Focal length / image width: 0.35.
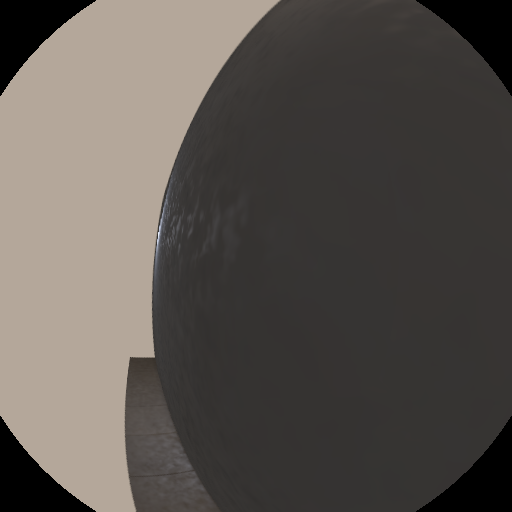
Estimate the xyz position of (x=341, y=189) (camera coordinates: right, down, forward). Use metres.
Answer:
(0.051, -0.040, 0.096)

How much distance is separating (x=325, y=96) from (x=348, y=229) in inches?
4.75

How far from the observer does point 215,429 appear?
0.706ft

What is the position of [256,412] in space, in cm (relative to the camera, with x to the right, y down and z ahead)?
(0.1, 15.7, 13.5)

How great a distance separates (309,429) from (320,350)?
0.225 feet

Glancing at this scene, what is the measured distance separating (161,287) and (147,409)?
118.4cm

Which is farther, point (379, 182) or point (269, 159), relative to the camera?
point (269, 159)

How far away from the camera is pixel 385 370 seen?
6.0 centimetres

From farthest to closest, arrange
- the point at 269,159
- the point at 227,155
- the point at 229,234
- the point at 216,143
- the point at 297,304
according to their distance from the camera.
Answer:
the point at 216,143 > the point at 227,155 > the point at 229,234 > the point at 269,159 > the point at 297,304

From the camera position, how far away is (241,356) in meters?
0.17

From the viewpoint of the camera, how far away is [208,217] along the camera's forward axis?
298mm

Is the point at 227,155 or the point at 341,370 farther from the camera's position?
the point at 227,155

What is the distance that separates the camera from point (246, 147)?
0.692 feet

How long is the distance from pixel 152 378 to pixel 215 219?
88.30 inches

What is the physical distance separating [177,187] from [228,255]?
81.9 centimetres

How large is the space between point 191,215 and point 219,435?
0.48 metres

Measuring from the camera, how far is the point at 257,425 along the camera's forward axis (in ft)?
0.43

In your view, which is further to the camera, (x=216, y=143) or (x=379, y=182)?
(x=216, y=143)

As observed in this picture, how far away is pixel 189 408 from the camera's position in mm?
368

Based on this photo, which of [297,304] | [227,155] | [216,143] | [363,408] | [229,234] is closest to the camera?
[363,408]

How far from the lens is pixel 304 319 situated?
0.362 ft

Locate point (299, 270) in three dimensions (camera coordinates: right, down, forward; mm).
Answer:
(29, 10, 120)

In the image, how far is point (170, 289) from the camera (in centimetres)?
61.1
